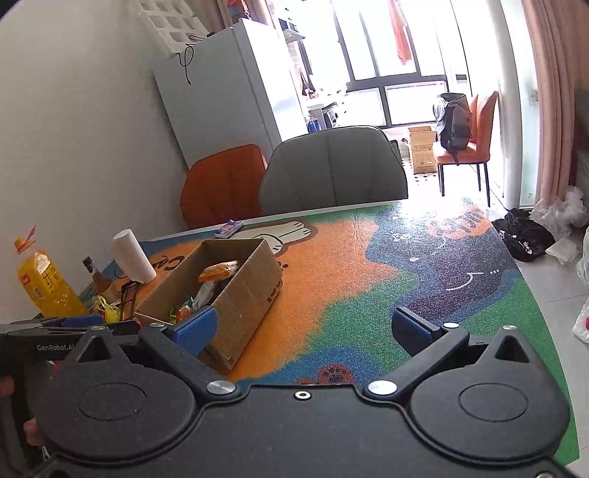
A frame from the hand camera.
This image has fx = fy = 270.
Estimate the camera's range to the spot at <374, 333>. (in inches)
It's about 14.0 inches away.
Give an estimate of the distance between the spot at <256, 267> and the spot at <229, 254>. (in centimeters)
About 11.0 centimeters.
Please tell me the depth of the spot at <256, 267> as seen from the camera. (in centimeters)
41.4 centimeters.
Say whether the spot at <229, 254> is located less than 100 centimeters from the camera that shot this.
yes
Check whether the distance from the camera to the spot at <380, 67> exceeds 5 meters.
no
